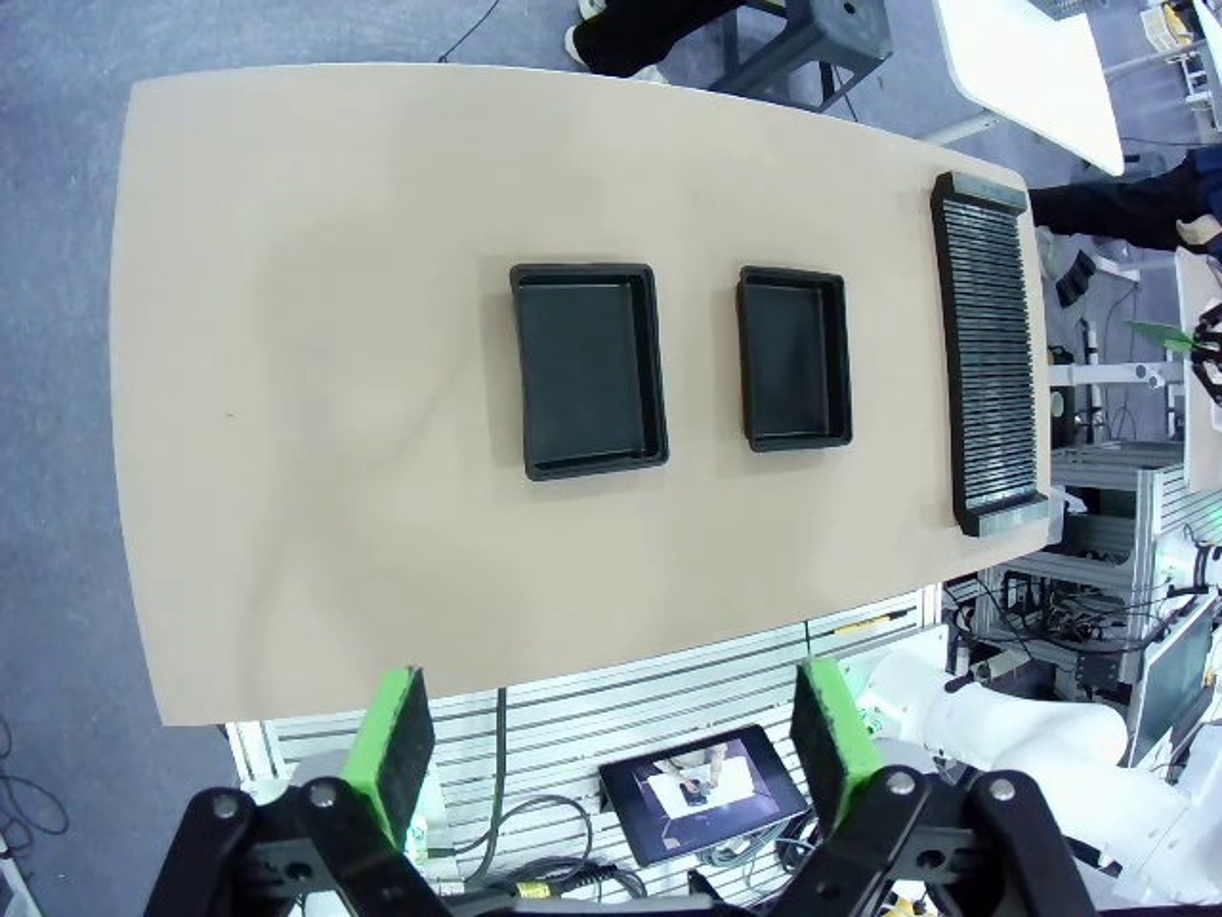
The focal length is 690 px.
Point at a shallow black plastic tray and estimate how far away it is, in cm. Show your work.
Position in the image: (587, 316)
Endpoints: (582, 266), (597, 473)
Span in pixels = √((597 − 582)² + (473 − 266)²) = 208 px
Physical span ≈ 18.9 cm
Depth = focal length × physical span / span in pixels = 690 × 18.9 / 208 = 62.7 cm
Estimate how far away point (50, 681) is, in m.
1.11
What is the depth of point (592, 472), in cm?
61.5
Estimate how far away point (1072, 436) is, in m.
2.22
